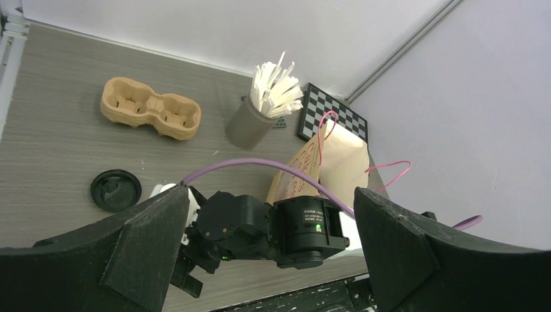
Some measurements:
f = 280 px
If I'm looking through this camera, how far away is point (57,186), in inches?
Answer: Its depth is about 20.9 inches.
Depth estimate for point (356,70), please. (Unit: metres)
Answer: Its depth is about 1.157 metres.
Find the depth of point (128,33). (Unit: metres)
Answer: That's 0.783 metres.
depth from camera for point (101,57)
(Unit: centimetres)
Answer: 72.5 centimetres or so.
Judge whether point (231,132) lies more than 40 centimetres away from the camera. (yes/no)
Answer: yes
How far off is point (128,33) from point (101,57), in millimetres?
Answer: About 114 millimetres apart.
